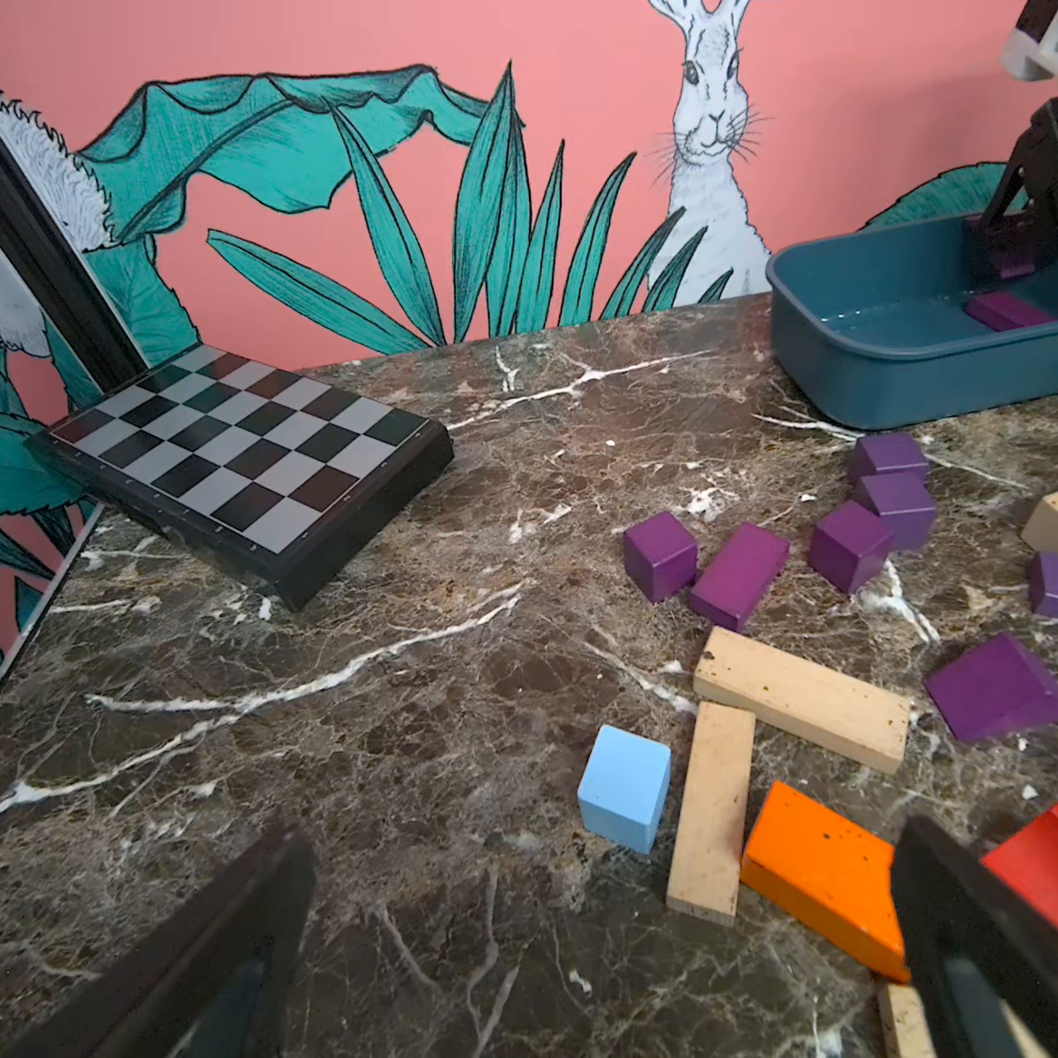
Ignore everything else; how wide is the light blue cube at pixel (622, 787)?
3.2 cm
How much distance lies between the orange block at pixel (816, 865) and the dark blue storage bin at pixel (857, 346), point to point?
26.8 cm
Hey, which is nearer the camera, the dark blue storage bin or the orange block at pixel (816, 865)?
the orange block
